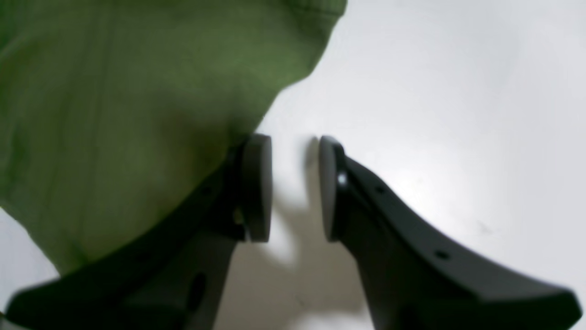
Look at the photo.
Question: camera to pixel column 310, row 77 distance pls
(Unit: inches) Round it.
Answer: Approximately 6 inches

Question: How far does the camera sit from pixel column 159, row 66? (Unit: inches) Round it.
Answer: Approximately 6 inches

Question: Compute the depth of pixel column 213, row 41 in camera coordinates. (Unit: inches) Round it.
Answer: Approximately 6 inches

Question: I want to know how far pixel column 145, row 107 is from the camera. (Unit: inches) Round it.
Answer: Approximately 5 inches

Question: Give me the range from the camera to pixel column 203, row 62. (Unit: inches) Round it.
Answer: Approximately 6 inches

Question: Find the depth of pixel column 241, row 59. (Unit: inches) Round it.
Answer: Approximately 6 inches

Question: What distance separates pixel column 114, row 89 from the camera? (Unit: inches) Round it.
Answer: Approximately 5 inches

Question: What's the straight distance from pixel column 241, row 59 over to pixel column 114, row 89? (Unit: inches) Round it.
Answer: Approximately 3 inches

